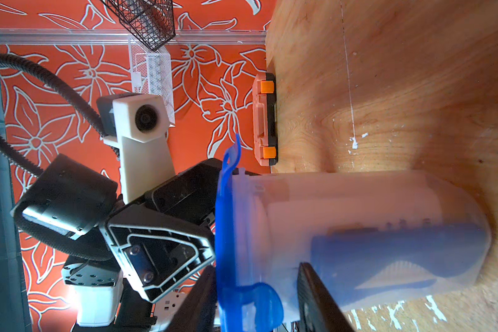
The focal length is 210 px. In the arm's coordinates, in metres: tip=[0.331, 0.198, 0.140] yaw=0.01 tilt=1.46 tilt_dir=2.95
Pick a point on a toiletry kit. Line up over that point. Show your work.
Toiletry kit: pixel (386, 255)
Spot straight below the gripper: (357, 267)
Offset right in the picture ~ -0.003 m
Offset up in the picture ~ 0.002 m
Picture right, in the arm's axes = (cos(yaw), sin(yaw)) = (cos(0.01), sin(0.01)) = (1.000, 0.010)
Picture up, in the arm's axes = (-sin(yaw), cos(yaw)) = (-0.010, 1.000)
Move = offset right * picture right + offset up * picture up = -0.003 * (1.000, 0.010) + 0.002 * (-0.010, 1.000) = (-0.003, 0.002) m
New position = tip + move = (0.331, 0.198) + (-0.003, 0.002) = (0.328, 0.200) m
Distance to move = sqrt((-0.003)**2 + 0.002**2) = 0.004 m
Lined up before the move (within 0.02 m)? 0.004 < 0.02, so yes
